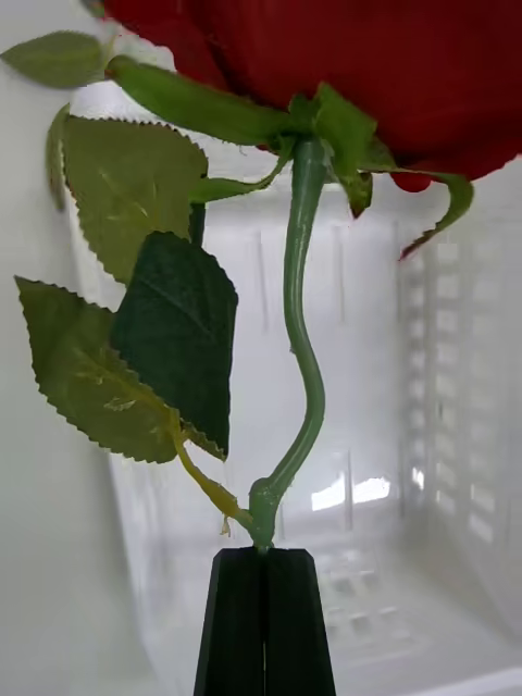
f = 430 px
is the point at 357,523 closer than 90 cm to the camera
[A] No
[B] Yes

[B]

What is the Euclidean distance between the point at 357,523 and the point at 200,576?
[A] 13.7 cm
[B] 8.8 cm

[A]

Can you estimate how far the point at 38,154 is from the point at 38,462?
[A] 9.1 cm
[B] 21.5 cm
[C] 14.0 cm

[B]

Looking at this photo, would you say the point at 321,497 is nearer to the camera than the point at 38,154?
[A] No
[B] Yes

[A]

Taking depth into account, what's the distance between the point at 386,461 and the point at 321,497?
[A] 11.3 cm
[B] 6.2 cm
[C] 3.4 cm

[B]

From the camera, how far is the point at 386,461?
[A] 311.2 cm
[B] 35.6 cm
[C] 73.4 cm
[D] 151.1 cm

[B]

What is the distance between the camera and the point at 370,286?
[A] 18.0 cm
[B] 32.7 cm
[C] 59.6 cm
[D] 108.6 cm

[B]

